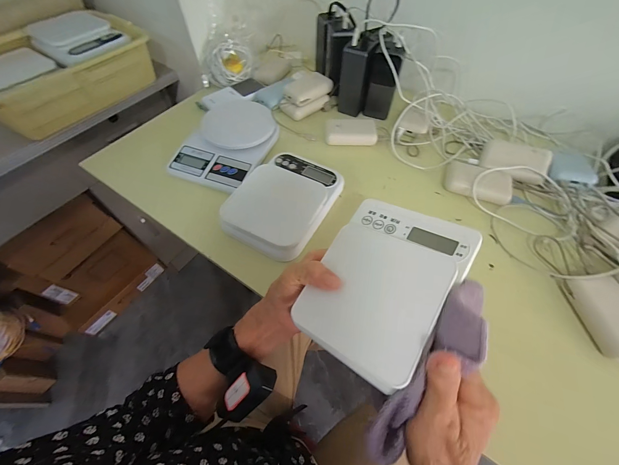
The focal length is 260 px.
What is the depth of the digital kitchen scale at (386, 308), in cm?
26.5
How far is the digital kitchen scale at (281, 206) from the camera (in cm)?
42.6
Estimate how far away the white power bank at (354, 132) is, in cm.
52.8
